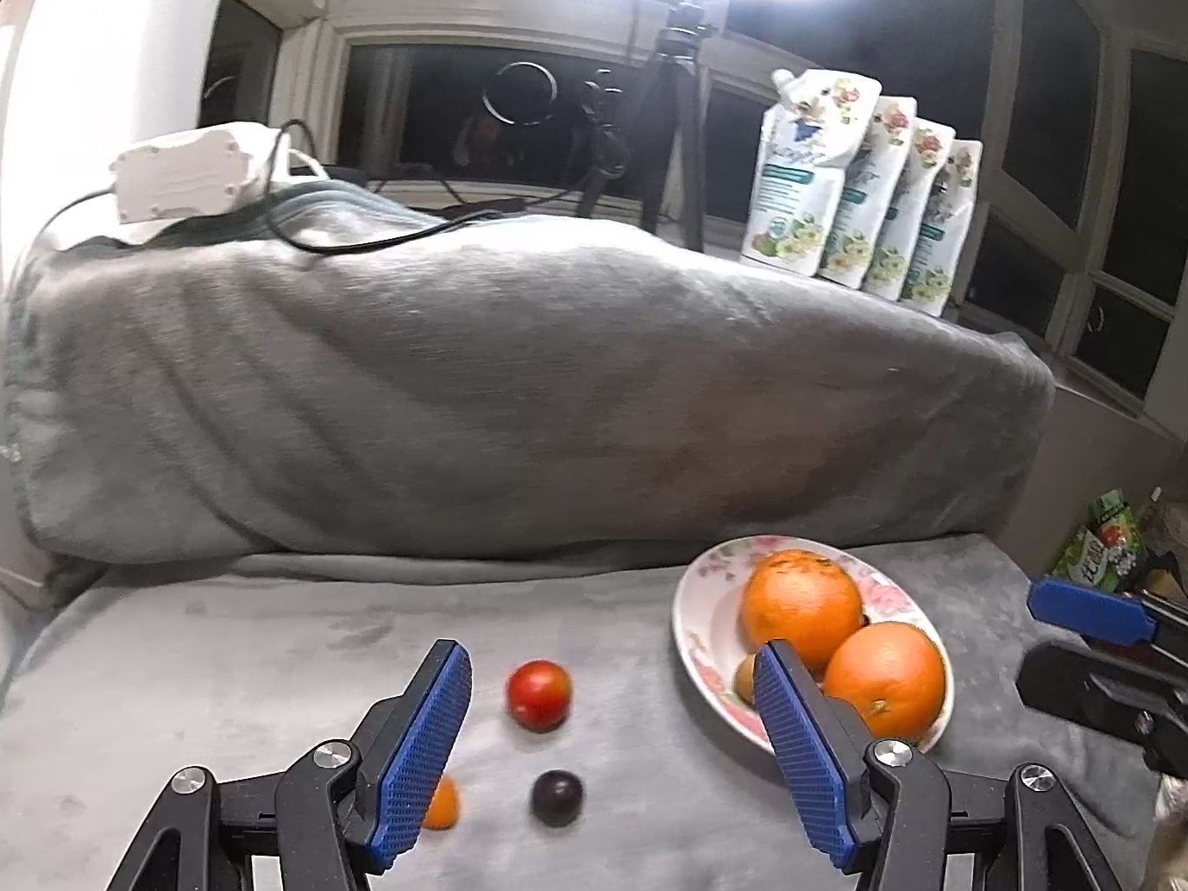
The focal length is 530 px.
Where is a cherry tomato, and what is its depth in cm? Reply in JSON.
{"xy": [538, 686], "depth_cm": 23.3}
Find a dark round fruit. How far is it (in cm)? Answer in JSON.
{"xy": [558, 795], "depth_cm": 19.6}
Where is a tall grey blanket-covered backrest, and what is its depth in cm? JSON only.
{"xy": [515, 386], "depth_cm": 24.8}
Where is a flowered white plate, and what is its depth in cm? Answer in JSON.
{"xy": [707, 631], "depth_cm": 28.7}
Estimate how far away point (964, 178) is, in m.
0.409
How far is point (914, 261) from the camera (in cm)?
48.6
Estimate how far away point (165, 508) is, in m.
0.230
